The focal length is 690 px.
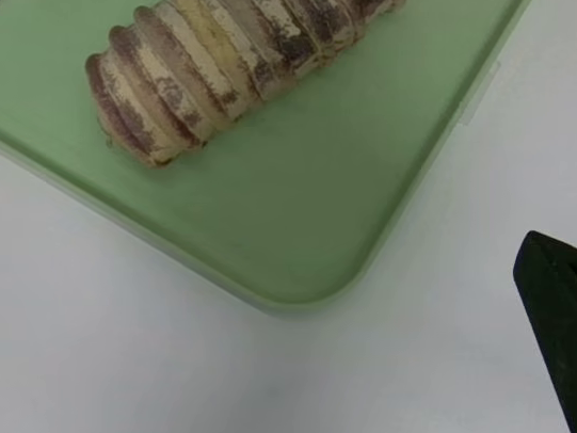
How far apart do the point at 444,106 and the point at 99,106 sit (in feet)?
0.48

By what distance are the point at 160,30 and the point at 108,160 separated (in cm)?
7.0

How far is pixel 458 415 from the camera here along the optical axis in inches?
11.46

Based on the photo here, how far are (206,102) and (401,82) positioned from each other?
0.09 meters

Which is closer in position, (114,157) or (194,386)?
(194,386)

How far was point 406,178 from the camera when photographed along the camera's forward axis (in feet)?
1.02

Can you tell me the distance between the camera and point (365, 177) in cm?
31.1

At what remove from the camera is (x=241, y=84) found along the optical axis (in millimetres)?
291

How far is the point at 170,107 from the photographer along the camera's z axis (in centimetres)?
28.6

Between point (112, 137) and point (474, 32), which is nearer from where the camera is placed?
point (112, 137)

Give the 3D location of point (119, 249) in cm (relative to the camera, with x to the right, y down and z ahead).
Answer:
(-7.9, 1.5, 31.6)

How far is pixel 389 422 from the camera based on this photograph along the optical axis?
0.29 m

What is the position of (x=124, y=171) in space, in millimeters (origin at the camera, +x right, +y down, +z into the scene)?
(-77, -21, 321)

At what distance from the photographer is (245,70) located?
11.38 inches

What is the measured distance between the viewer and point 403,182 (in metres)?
0.31

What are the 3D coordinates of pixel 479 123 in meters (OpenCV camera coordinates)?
(0.079, -0.039, 0.314)

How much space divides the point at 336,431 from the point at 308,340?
40 mm

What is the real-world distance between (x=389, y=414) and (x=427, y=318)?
0.04 meters

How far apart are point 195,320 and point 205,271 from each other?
0.93 inches

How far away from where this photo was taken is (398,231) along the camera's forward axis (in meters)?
0.31
